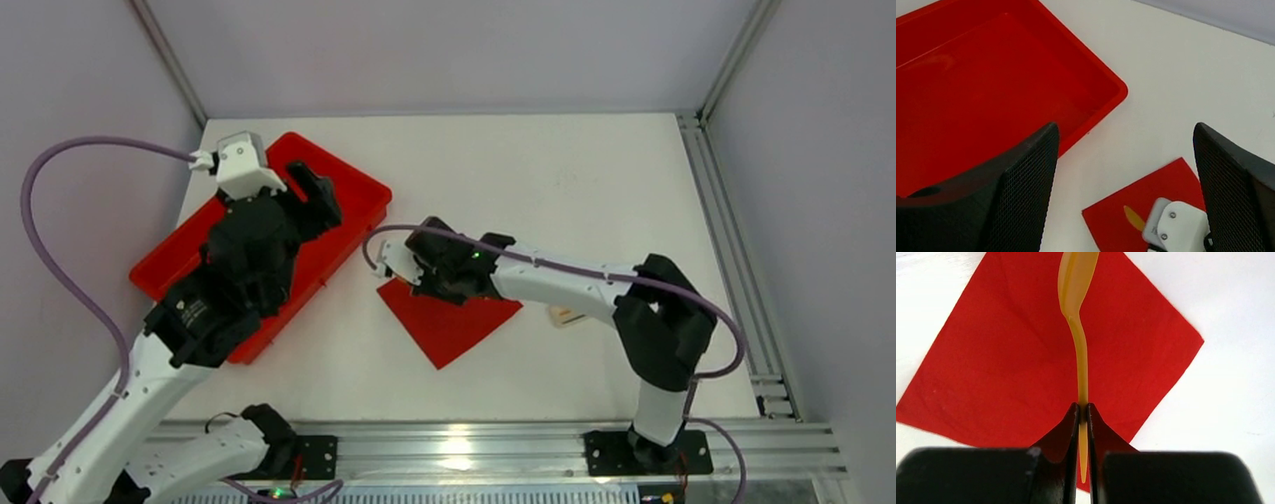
* **lateral correction for the napkin located at x=1110, y=233:** left
* **fingertip approach offset of the spoon located at x=1132, y=217 (inches):** 3
* **the napkin located at x=1110, y=233 distance from viewpoint (inches):** 19
